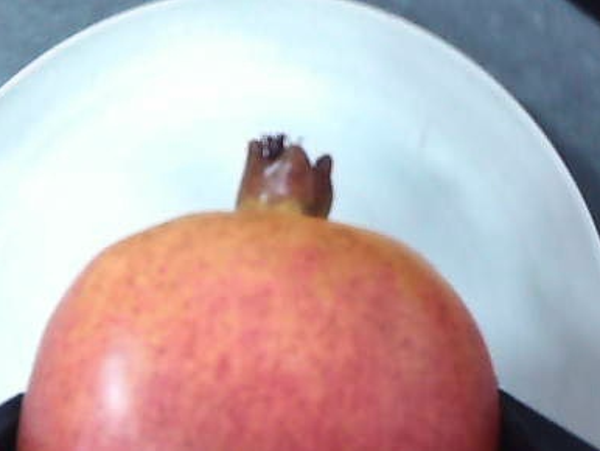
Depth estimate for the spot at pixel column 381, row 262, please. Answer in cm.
That's 10.3 centimetres.
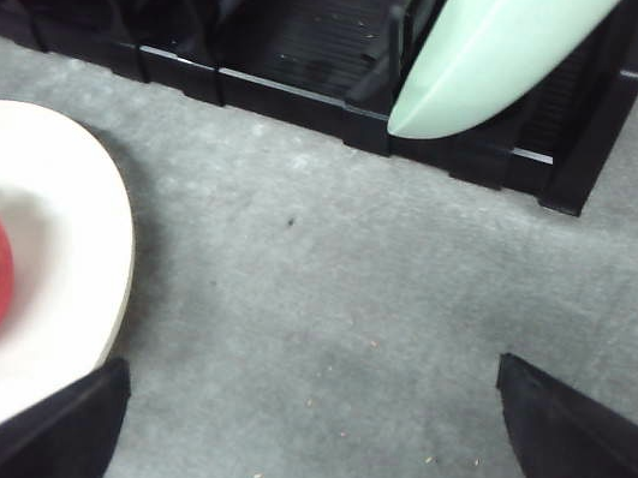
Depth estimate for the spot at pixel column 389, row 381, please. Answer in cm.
That's 20.5 centimetres.
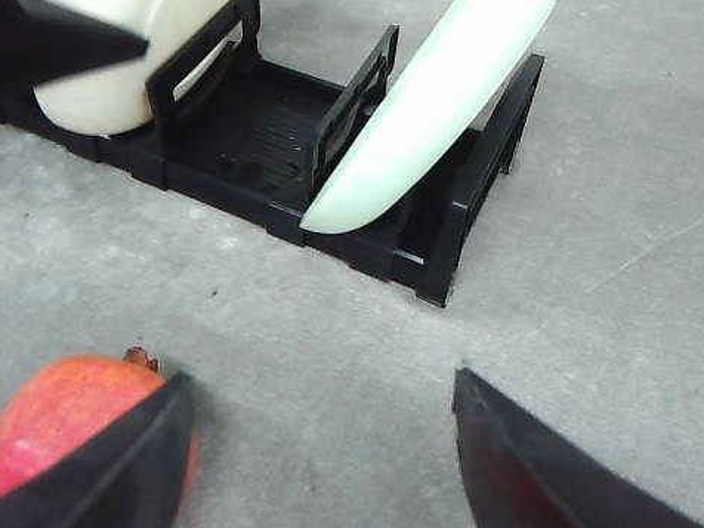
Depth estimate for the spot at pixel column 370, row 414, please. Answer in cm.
That's 31.4 centimetres.
